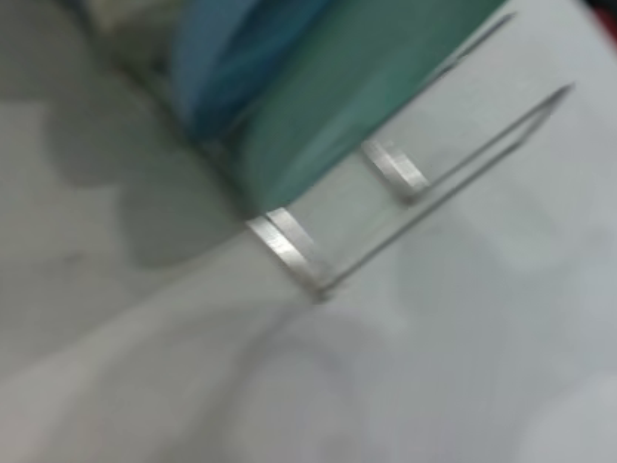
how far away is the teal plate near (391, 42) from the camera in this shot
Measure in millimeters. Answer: 268 mm, roughly.
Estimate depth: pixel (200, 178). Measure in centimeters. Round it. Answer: Estimated at 36 cm.
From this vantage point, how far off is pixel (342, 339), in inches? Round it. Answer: About 14 in from the camera.
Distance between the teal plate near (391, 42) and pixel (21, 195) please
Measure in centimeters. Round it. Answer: Best guess: 13 cm.
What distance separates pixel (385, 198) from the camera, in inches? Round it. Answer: It's about 17 in away.
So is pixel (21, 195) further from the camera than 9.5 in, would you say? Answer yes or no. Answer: yes
